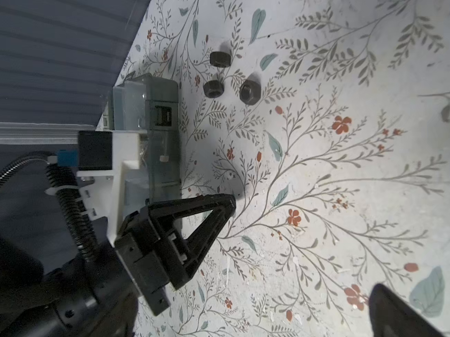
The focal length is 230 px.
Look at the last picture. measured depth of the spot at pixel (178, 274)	209 mm
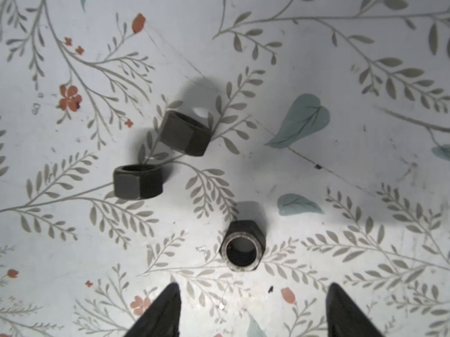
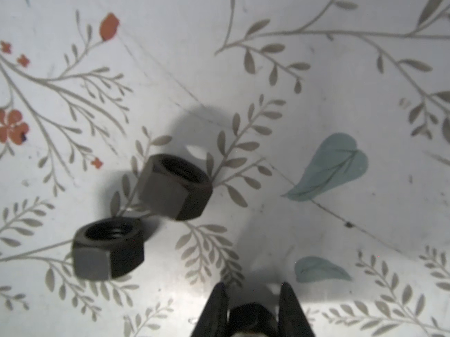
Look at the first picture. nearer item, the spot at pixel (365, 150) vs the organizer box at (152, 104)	the spot at pixel (365, 150)
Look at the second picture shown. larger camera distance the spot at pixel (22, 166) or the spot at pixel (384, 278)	the spot at pixel (22, 166)
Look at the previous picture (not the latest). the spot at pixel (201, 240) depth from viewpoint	130 mm
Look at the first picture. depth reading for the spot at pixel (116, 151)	209 mm
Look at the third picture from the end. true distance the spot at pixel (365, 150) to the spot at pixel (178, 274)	179 mm
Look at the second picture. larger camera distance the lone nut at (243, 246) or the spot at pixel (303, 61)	the lone nut at (243, 246)
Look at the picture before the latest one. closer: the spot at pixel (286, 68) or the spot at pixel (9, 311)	the spot at pixel (286, 68)
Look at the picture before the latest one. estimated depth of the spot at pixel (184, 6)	110 mm
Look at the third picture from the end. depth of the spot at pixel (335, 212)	181 mm
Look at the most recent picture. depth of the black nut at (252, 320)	85 mm
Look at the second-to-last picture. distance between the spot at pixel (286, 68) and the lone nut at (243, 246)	87 mm
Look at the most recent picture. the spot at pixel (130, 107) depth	88 mm
